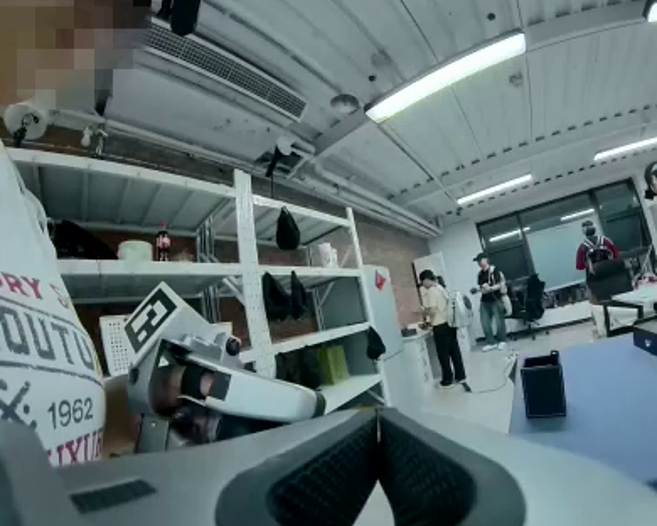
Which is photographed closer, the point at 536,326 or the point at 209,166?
the point at 209,166

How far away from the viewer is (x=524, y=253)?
4085 mm

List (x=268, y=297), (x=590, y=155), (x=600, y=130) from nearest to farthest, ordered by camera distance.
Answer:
(x=268, y=297) → (x=600, y=130) → (x=590, y=155)

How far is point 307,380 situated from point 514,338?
4455 mm

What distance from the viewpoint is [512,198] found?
4.234m

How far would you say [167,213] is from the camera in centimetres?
138.5

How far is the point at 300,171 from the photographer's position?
2387mm

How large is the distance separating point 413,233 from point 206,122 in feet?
13.105

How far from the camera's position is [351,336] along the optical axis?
199.4 centimetres

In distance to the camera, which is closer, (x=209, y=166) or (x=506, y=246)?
(x=209, y=166)

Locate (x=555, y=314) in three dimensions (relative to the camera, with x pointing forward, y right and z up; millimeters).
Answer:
(3459, 4112, -935)

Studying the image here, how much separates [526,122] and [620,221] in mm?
3240

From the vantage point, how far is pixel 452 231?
189.27 inches

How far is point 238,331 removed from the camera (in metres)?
1.845

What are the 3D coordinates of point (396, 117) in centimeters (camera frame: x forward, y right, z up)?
(225.1, 61.4, 144.1)

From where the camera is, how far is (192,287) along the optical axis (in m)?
1.400

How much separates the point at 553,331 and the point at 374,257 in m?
3.566

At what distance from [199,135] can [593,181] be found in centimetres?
608.9

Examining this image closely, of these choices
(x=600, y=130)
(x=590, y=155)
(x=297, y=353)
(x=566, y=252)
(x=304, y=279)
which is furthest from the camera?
(x=566, y=252)

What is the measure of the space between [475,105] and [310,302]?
2.548 metres

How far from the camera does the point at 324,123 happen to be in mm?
2268

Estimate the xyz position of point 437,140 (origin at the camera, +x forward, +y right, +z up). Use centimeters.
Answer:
(264.5, 121.6, 146.1)
